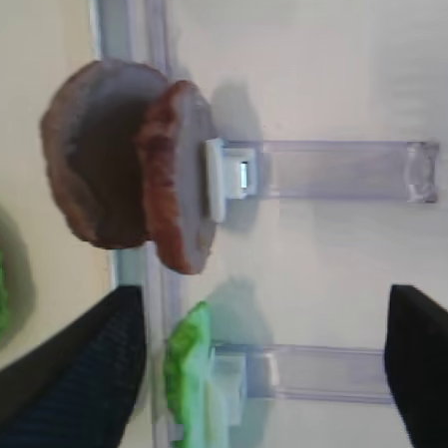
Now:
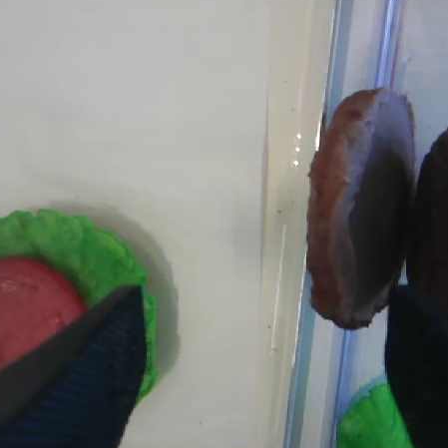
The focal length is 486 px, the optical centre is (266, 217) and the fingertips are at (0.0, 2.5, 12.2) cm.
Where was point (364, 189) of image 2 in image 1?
[87, 136]
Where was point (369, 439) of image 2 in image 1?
[187, 350]
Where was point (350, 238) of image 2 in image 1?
[74, 174]
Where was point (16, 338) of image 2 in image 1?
out of view
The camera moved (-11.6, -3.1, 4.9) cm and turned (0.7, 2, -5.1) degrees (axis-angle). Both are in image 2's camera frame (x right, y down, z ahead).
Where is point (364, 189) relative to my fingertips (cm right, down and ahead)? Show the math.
Match in image 1: (87, 136)
Lens distortion: small
Without the rotation = (87, 136) rotated by (-0.7, -2, 5.1) degrees = (76, 125)
Parallax in x = 76 − 364 = -288 px
Pixels from centre = 76 − 266 = -190 px
Depth = (focal length × move right − pixels from centre × move ahead) ÷ parallax = (486 × (-11.6) − (-190) × 4.9) ÷ (-288) = (-5637.6 − (-931)) ÷ (-288) = -4706.6 ÷ (-288) = 16.3 cm
Right of the camera = (x − centre x) × depth ÷ focal length = (364 − 266) × 16.3 ÷ 486 = 3.3 cm
Down from the camera = (y − centre y) × depth ÷ focal length = (189 − 217) × 16.3 ÷ 486 = -0.9 cm
From the fingertips = (right, down, depth) − fingertips = (3.3, -0.9, 16.3) − (0.0, 2.5, 12.2) = (3.3, -3.4, 4.1) cm
Would the fingertips close on that exact spot? no
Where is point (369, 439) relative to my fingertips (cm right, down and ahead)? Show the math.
Match in image 1: (187, 350)
Lens distortion: small
Without the rotation = (187, 350) rotated by (-0.7, -2, 5.1) degrees = (157, 349)
Parallax in x = 157 − 369 = -212 px
Pixels from centre = 157 − 266 = -109 px
Depth = (focal length × move right − pixels from centre × move ahead) ÷ parallax = (486 × (-11.6) − (-109) × 4.9) ÷ (-212) = (-5637.6 − (-534.1)) ÷ (-212) = -5103.5 ÷ (-212) = 24.1 cm
Right of the camera = (x − centre x) × depth ÷ focal length = (369 − 266) × 24.1 ÷ 486 = 5.1 cm
Down from the camera = (y − centre y) × depth ÷ focal length = (439 − 217) × 24.1 ÷ 486 = 11.0 cm
From the fingertips = (right, down, depth) − fingertips = (5.1, 11.0, 24.1) − (0.0, 2.5, 12.2) = (5.1, 8.5, 11.9) cm
Would the fingertips close on that exact spot? no
